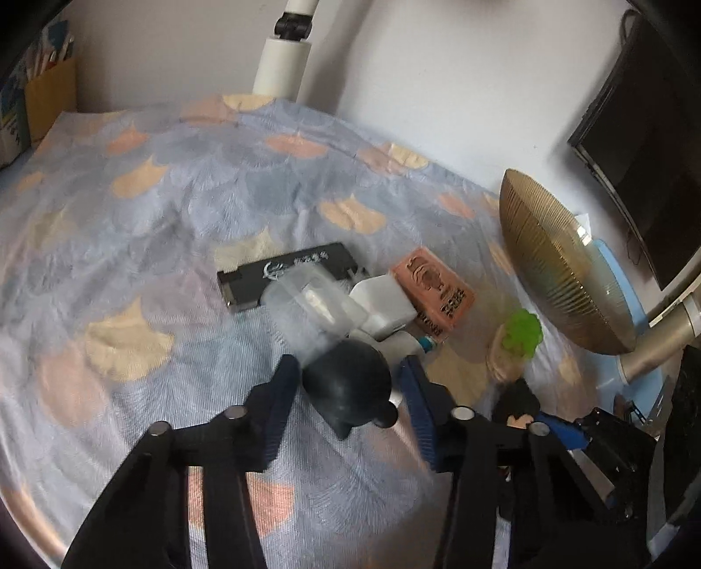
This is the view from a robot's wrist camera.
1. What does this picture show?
A black gripper reaches toward a cluster of small items, including a round black object, on a patterned cloth, with a ribbed gold-coloured bowl off to the right.
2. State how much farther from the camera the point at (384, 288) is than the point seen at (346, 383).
Approx. 0.043 meters
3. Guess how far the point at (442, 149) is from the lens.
Approx. 0.329 meters
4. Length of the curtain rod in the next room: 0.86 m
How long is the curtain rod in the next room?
The curtain rod in the next room is 0.86 m long.
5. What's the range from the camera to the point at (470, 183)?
Approx. 0.334 meters
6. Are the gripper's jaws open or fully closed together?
Open
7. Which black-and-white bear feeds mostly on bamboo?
The giant panda
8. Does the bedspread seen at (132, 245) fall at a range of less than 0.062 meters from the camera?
No
